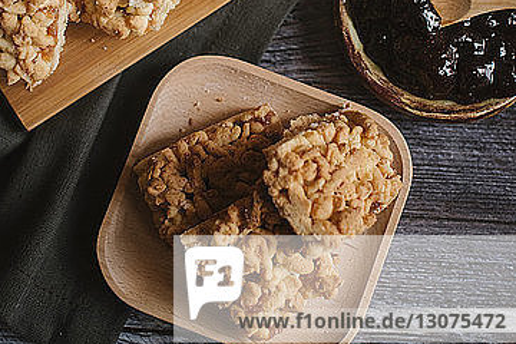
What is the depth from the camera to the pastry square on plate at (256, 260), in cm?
64.8
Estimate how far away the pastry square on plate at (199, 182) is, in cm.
66.8
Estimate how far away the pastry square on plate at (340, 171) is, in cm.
63.9
